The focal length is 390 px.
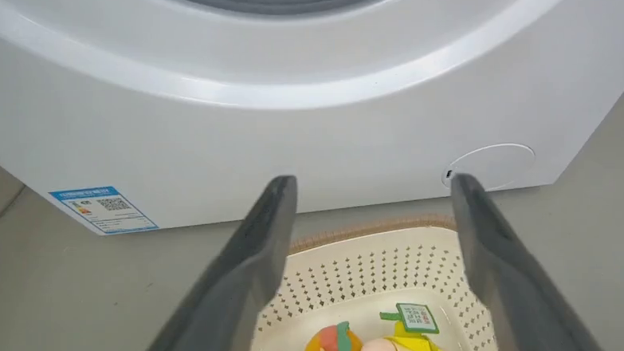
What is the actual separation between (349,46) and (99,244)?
465 mm

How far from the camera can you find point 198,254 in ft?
1.811

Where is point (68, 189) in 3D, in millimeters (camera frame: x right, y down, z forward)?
(-257, 15, 461)

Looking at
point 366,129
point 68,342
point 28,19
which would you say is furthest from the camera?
point 68,342

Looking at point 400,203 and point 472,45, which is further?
point 400,203

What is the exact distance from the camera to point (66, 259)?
0.588 metres

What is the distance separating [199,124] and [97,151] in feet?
0.360

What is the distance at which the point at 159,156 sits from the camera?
0.412m

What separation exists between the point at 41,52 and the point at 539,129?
44.4cm

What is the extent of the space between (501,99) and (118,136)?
1.164 ft

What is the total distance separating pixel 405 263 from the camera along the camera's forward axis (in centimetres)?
41.2

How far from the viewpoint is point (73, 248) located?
1.954ft

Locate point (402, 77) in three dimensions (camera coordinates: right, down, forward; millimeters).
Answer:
(78, -85, 330)

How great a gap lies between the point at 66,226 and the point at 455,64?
0.581 meters

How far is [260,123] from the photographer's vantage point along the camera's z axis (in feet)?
1.211

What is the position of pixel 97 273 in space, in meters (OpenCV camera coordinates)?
(-0.280, 0.129, 0.568)

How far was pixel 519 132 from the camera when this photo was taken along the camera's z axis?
386 millimetres

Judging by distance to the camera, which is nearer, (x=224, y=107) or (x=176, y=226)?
(x=224, y=107)

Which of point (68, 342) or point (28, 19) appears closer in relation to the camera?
point (28, 19)

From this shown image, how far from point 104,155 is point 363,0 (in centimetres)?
28.7

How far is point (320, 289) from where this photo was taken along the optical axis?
43.5 cm

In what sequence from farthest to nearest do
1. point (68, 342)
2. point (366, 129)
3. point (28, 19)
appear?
point (68, 342), point (366, 129), point (28, 19)

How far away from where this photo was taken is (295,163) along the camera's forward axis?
42.4 centimetres
